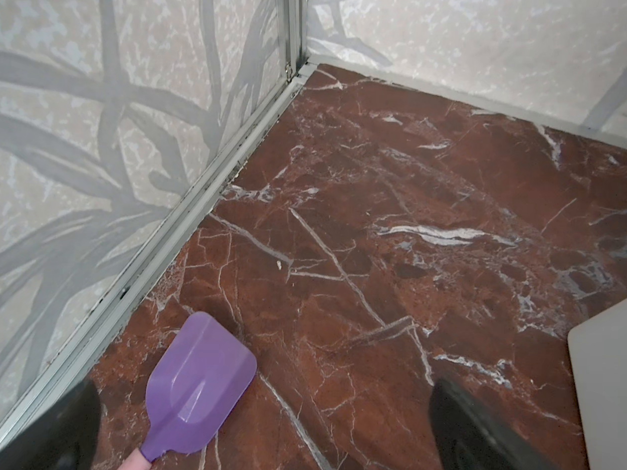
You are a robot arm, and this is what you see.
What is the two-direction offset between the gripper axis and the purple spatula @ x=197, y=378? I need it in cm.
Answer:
Left: 5.1 cm, then down: 14.2 cm
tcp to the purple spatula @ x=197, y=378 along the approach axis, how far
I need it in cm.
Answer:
12.0 cm
